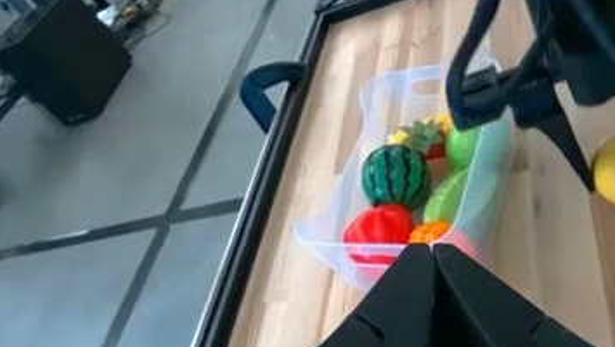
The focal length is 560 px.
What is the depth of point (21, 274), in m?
2.160
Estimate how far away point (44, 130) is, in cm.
310.4
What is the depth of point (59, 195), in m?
2.489
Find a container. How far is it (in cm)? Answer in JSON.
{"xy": [402, 94], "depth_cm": 62.6}
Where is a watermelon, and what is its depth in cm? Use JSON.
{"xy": [394, 169], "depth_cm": 45.2}
